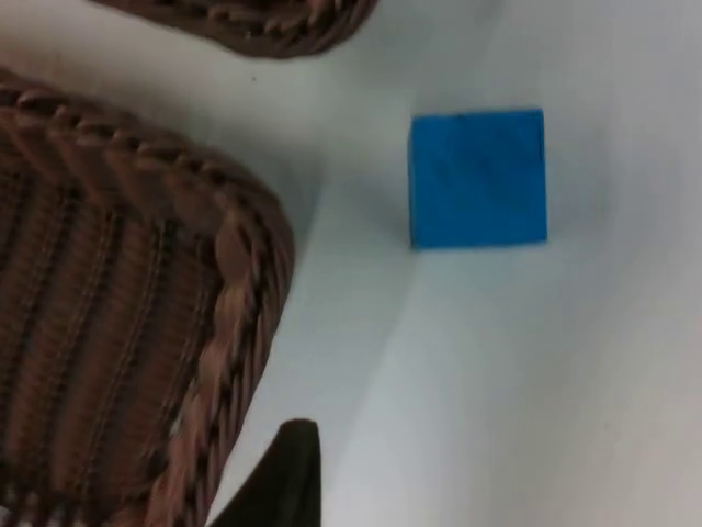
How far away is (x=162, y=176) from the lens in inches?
9.63

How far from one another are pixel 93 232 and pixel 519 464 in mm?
213

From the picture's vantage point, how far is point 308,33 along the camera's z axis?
0.235 m

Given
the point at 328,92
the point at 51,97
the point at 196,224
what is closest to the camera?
the point at 51,97

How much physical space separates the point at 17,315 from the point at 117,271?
49mm

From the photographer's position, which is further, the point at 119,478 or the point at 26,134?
the point at 119,478

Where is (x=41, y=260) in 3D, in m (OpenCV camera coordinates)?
(-0.135, -0.010, 0.296)

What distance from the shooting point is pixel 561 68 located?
0.970 feet

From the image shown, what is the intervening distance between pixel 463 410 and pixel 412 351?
0.034 metres

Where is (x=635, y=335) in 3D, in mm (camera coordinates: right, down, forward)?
(125, 23, 294)

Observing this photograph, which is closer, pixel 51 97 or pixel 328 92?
pixel 51 97

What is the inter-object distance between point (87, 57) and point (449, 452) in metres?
0.241

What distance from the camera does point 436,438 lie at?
29.9cm

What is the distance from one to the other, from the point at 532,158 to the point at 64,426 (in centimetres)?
22.5

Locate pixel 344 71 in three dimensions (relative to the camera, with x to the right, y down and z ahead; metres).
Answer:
(-0.002, -0.095, 0.300)

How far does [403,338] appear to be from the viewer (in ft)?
0.982

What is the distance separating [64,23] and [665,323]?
29.9cm

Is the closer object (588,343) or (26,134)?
(26,134)

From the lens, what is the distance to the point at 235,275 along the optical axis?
10.19 inches

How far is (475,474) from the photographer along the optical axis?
29.8cm

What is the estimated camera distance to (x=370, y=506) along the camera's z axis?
11.82 inches

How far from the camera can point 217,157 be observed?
0.790ft

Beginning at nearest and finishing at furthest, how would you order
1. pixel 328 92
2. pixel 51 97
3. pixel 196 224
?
1. pixel 51 97
2. pixel 196 224
3. pixel 328 92
